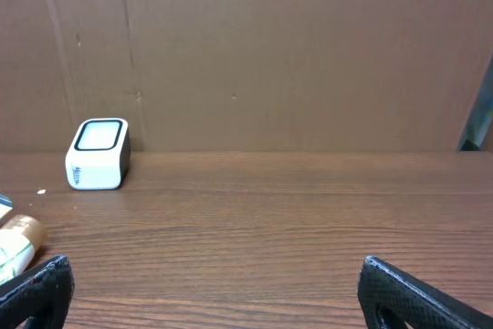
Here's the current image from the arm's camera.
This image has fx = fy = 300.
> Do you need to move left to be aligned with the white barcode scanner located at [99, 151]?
yes
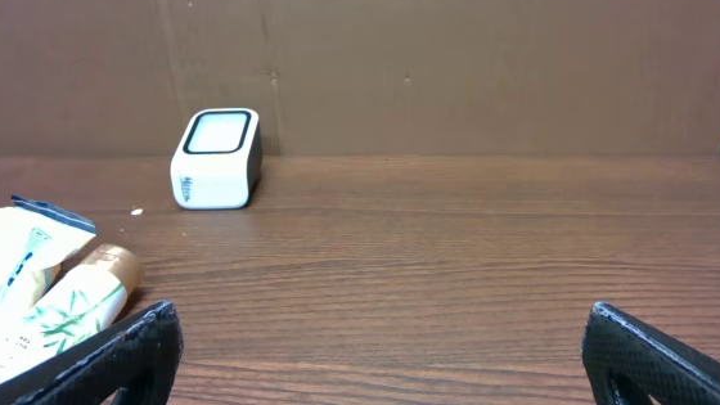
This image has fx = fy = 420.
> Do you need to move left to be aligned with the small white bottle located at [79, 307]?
yes
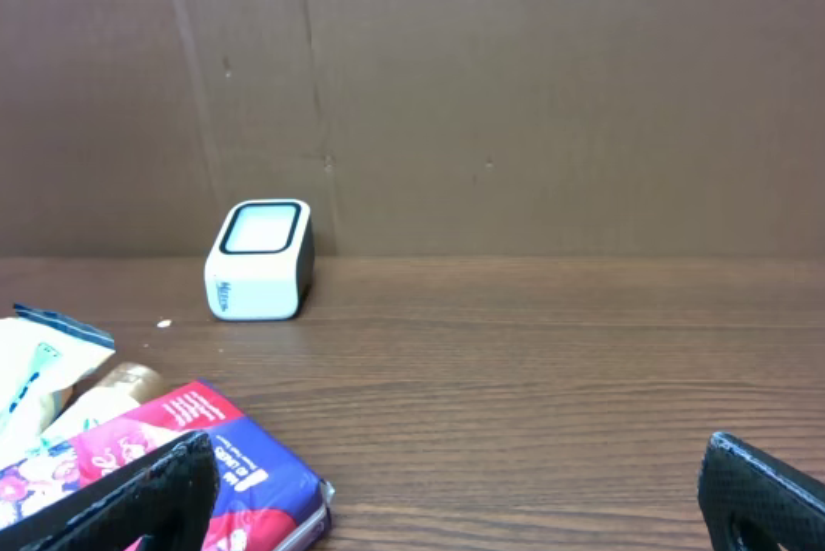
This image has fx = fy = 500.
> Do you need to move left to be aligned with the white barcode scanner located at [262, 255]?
yes
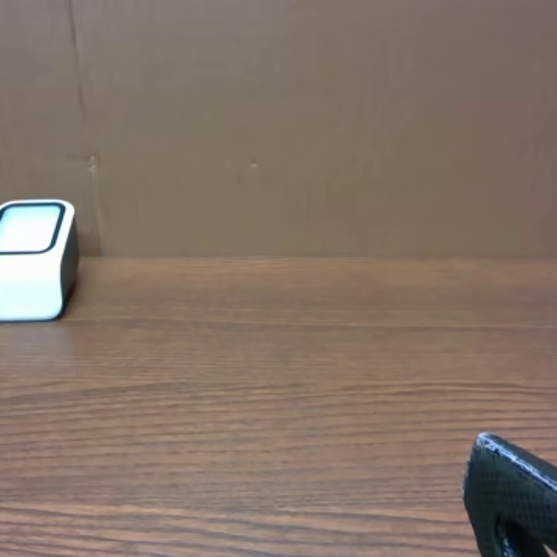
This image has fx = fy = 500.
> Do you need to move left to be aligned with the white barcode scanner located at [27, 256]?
yes
